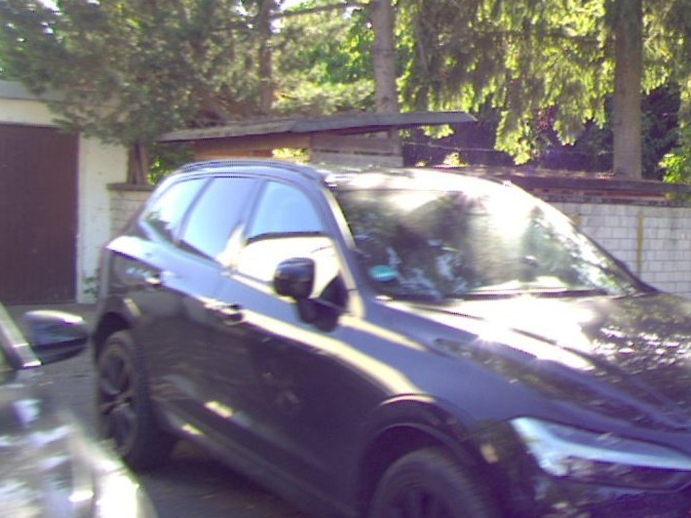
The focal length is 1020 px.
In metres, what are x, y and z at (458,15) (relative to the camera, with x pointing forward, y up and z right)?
(13.37, 3.09, 1.50)

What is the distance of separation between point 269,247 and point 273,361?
0.61 metres

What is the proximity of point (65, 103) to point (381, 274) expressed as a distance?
28.7 ft

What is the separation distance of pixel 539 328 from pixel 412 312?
476 mm

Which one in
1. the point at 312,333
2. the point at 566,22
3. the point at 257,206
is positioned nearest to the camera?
the point at 312,333

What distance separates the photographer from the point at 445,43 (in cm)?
1349

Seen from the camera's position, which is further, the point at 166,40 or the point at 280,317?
the point at 166,40

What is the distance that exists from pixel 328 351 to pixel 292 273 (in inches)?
14.2

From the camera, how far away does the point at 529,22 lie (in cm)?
1357

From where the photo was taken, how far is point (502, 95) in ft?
45.5

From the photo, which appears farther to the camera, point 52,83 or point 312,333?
point 52,83

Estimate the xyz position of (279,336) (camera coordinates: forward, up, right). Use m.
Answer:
(4.23, -0.30, -0.25)

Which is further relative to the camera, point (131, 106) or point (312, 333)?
point (131, 106)

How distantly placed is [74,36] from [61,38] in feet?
1.37

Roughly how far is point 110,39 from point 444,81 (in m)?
4.27

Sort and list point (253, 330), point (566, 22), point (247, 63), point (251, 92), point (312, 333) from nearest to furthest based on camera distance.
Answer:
point (312, 333)
point (253, 330)
point (251, 92)
point (566, 22)
point (247, 63)

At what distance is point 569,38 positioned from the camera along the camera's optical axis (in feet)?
45.3

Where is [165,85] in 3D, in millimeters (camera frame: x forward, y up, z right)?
(12168, 1927, -2011)

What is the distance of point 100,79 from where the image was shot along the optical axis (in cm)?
1151

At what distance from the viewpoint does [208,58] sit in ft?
42.0

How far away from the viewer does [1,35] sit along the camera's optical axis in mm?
11373

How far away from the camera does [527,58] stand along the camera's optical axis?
1386 cm

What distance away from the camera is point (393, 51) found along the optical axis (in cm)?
1192
